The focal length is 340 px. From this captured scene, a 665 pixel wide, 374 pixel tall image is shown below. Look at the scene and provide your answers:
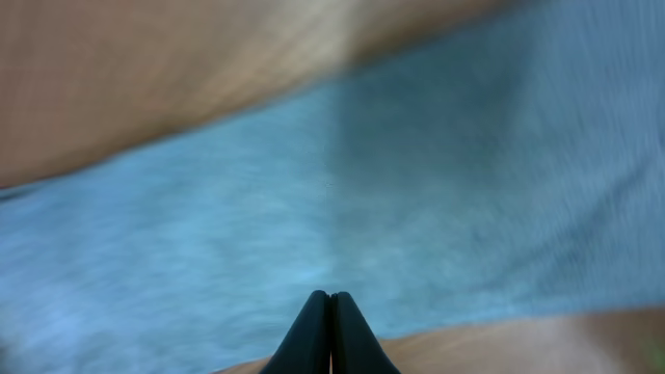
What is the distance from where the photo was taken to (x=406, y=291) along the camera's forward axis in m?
0.231

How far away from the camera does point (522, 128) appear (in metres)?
0.165

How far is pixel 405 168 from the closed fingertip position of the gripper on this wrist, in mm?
111

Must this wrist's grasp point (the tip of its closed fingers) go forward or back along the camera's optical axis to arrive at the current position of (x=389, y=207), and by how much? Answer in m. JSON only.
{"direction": "forward", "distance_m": 0.107}

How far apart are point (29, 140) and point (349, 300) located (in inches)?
10.41

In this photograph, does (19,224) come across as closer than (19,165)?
No

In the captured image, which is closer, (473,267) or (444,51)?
(444,51)

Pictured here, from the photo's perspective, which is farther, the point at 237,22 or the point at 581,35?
the point at 237,22

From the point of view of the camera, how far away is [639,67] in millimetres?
144

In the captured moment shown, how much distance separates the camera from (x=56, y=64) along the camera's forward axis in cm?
19.8

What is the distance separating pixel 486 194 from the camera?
0.186 meters

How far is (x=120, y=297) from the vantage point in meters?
0.298

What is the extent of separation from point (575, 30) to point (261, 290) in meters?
0.244

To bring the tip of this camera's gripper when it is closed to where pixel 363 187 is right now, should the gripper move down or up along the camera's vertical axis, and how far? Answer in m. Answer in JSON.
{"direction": "up", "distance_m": 0.034}

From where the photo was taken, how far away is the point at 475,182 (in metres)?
0.183

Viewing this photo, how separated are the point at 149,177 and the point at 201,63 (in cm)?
9.1

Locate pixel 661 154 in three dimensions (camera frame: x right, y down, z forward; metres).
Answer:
(0.158, -0.015, 0.159)

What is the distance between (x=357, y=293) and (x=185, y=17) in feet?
0.658

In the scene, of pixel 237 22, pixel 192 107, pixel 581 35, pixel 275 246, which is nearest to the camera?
pixel 581 35

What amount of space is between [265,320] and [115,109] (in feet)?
0.620

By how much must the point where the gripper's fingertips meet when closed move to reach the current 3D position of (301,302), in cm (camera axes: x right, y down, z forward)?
(-2.1, 5.4, 16.1)

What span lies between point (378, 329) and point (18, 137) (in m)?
0.291

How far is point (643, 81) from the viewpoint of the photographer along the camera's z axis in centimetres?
14.6

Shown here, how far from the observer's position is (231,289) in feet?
0.867

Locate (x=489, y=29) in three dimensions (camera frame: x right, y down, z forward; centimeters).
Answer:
(7.1, -6.9, 14.8)

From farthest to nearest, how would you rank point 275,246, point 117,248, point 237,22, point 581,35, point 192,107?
1. point 117,248
2. point 275,246
3. point 192,107
4. point 237,22
5. point 581,35

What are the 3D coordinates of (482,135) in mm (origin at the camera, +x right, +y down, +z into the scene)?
(78, -25, 170)
